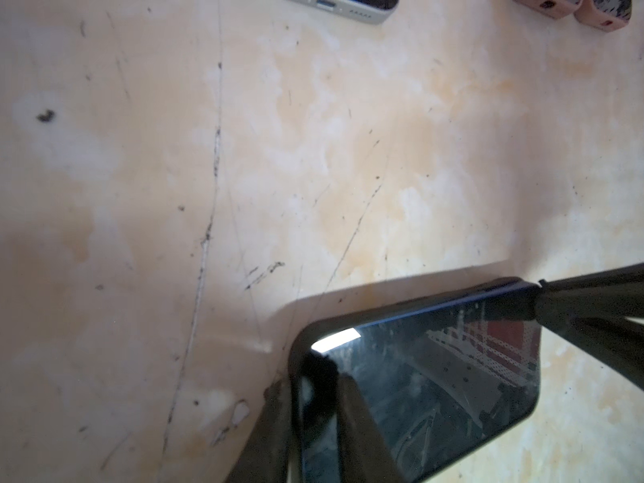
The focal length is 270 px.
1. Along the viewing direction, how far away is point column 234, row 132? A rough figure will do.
0.09 meters
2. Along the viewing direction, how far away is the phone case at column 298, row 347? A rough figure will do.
0.10 meters
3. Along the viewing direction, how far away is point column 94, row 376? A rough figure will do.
0.07 meters
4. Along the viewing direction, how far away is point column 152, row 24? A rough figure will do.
0.08 meters
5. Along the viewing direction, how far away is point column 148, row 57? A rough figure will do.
0.08 meters
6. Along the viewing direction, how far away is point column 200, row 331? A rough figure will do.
0.09 meters
